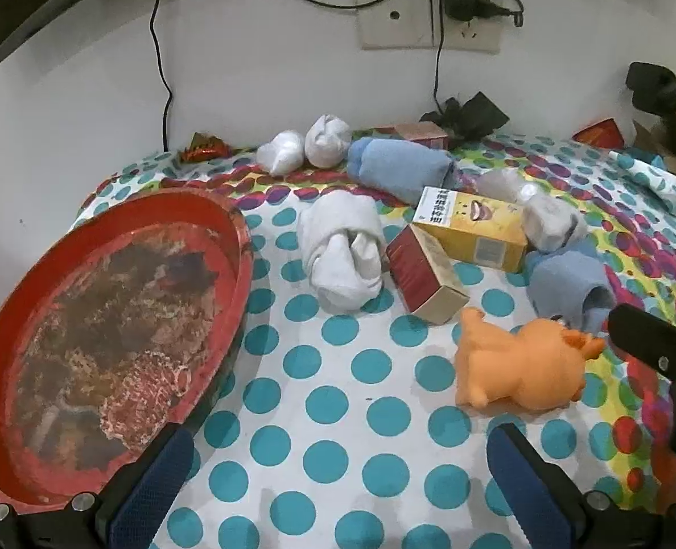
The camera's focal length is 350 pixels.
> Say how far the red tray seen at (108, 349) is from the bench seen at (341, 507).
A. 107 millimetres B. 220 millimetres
B. 220 millimetres
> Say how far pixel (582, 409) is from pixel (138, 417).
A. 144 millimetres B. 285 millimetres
B. 285 millimetres
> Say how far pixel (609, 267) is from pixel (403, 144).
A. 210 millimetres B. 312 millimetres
A. 210 millimetres
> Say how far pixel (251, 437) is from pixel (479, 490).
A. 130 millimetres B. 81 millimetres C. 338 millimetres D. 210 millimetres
A. 130 millimetres
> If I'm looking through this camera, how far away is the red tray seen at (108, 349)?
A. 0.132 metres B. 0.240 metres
B. 0.240 metres
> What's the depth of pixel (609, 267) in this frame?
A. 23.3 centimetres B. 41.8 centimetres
A. 23.3 centimetres
